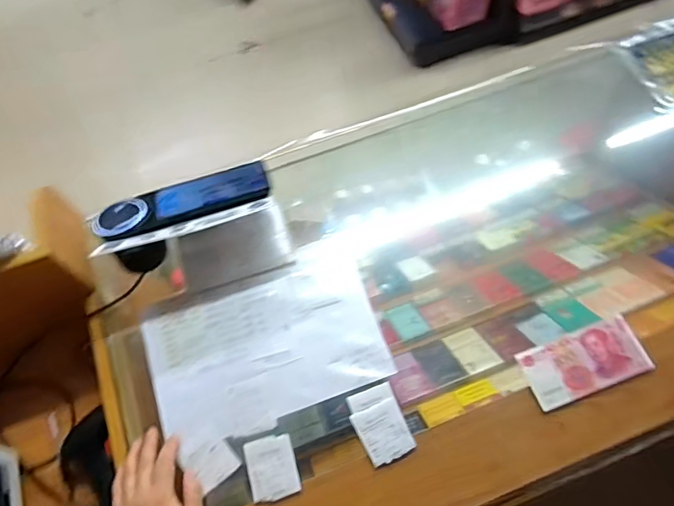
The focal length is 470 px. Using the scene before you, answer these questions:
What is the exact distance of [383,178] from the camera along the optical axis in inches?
51.14

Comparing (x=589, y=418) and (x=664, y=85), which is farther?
(x=664, y=85)

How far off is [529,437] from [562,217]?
0.505 meters

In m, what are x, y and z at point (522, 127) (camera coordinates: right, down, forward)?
(0.437, -0.290, 1.125)

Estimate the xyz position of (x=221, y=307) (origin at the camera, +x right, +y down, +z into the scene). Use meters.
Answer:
(-0.157, 0.077, 0.645)

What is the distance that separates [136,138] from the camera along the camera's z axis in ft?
7.391

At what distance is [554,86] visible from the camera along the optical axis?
1.033 meters

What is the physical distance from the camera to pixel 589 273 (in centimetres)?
80.0

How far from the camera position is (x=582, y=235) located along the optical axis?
882 millimetres

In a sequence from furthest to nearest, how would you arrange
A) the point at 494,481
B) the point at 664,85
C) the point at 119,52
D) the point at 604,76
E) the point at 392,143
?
the point at 119,52
the point at 392,143
the point at 604,76
the point at 664,85
the point at 494,481

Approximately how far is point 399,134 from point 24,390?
0.966 metres

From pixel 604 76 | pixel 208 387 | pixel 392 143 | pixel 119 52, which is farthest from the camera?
pixel 119 52

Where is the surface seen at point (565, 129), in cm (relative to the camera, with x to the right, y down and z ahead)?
(51.2, -27.2, 106.2)

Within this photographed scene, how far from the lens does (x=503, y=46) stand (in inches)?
84.53

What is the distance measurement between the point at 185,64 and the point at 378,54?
3.092ft

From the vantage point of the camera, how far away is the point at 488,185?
122.4cm

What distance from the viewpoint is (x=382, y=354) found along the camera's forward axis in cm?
59.3

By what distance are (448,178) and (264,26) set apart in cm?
157.4

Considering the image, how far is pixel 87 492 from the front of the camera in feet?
2.074

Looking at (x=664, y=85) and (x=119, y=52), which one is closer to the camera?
(x=664, y=85)

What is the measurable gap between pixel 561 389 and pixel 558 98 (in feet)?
2.348

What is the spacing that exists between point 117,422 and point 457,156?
979 mm

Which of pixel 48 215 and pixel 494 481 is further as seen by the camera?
pixel 48 215
